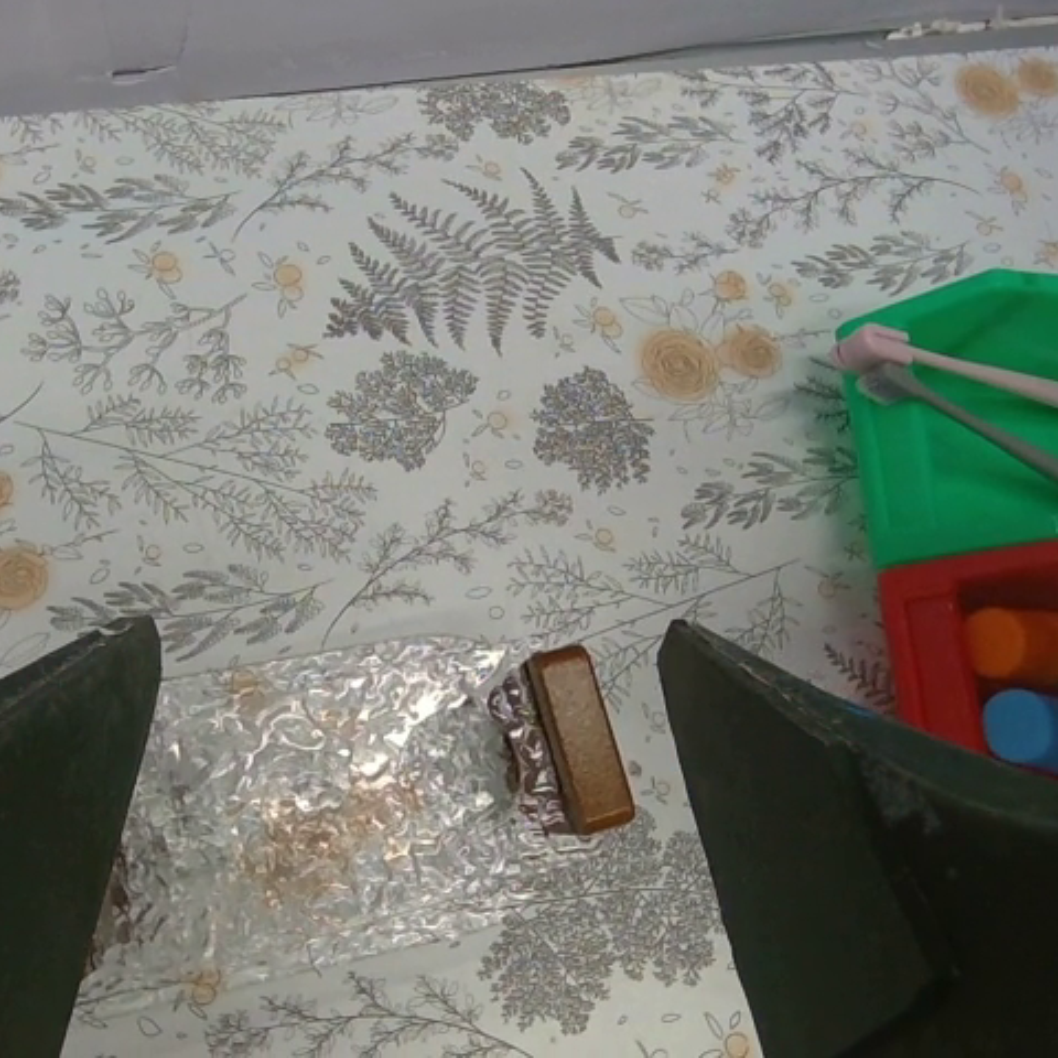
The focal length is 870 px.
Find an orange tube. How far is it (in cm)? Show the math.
Location: (1037, 649)
Endpoints: (1050, 685), (1054, 614)
Size in pixels = √((1054 − 1050)² + (685 − 614)²) = 71 px
Real size ≈ 2.8 cm
Depth = focal length × real size / size in pixels = 870 × 2.8 / 71 = 34.3 cm
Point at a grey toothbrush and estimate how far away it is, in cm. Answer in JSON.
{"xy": [889, 384], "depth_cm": 37.8}
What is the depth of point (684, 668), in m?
0.141
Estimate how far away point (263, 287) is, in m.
0.408
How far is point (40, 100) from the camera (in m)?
0.425
